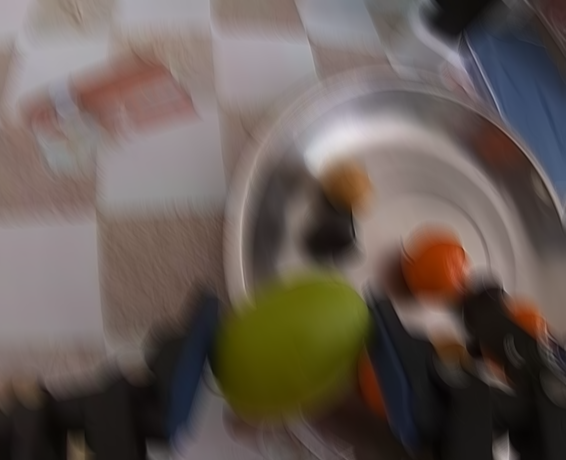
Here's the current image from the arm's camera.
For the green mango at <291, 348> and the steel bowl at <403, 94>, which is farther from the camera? the steel bowl
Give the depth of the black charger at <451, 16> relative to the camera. about 21.5cm
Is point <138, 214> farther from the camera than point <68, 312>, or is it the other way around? point <138, 214>
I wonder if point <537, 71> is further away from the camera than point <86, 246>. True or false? true
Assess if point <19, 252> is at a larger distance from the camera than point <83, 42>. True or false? false
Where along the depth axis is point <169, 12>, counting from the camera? about 21.1cm
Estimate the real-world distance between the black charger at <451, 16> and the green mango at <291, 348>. about 25.2cm
